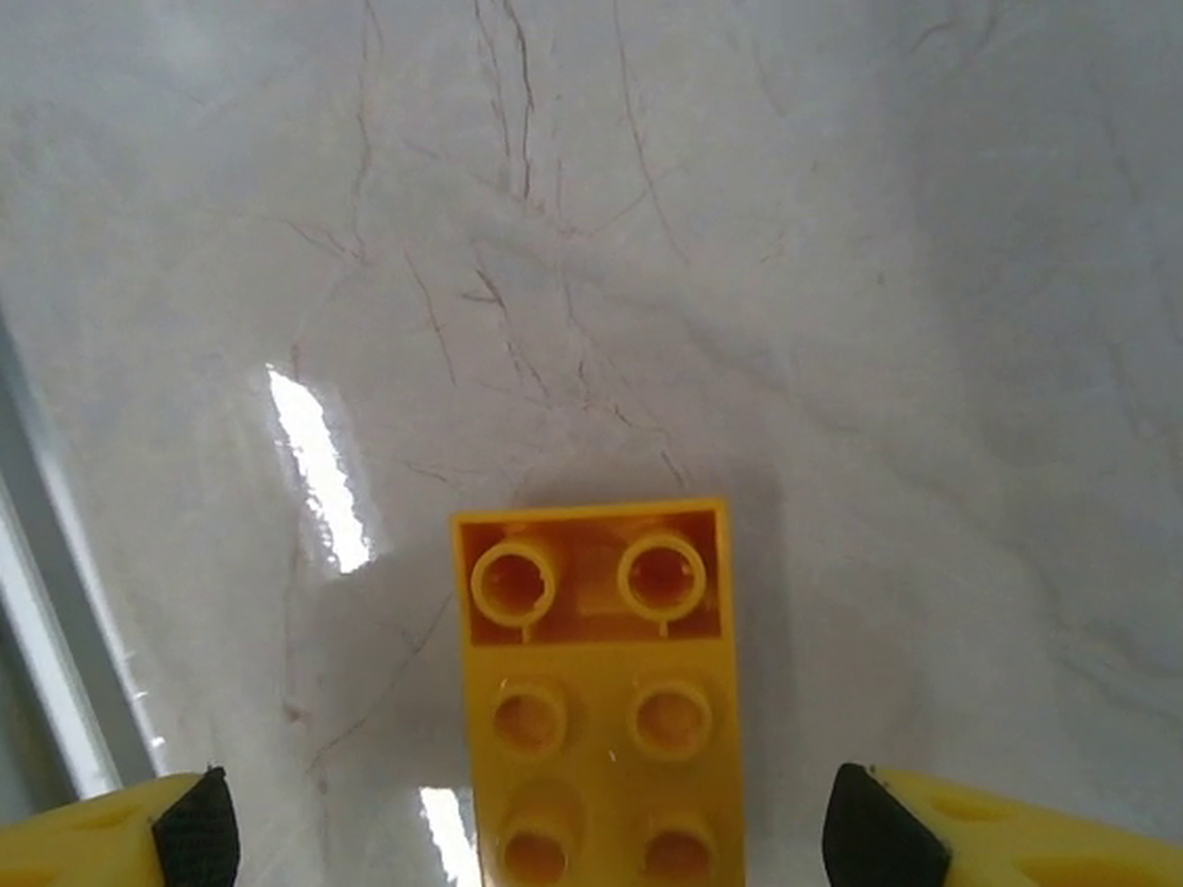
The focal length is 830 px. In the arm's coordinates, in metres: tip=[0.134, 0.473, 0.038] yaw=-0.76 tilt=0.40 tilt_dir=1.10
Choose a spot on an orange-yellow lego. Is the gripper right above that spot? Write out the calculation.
Orange-yellow lego: at (599, 733)
Spot straight below the gripper: (531, 804)
Gap right in the picture ≈ 0.007 m
Gap up in the picture ≈ 0.008 m
Picture right, in the arm's axes = (cos(yaw), sin(yaw)) = (cos(-0.76), sin(-0.76)) = (0.725, -0.689)
Picture up, in the arm's axes = (-sin(yaw), cos(yaw)) = (0.689, 0.725)
Move = gap right × picture right + gap up × picture up = 0.007 × (0.725, -0.689) + 0.008 × (0.689, 0.725) = (0.011, 0.001) m
New position = tip + move = (0.134, 0.473) + (0.011, 0.001) = (0.145, 0.474) m
Distance to move = √(0.011² + 0.001²) = 0.011 m
Lined up (within 0.02 m)? 0.011 < 0.02, so yes
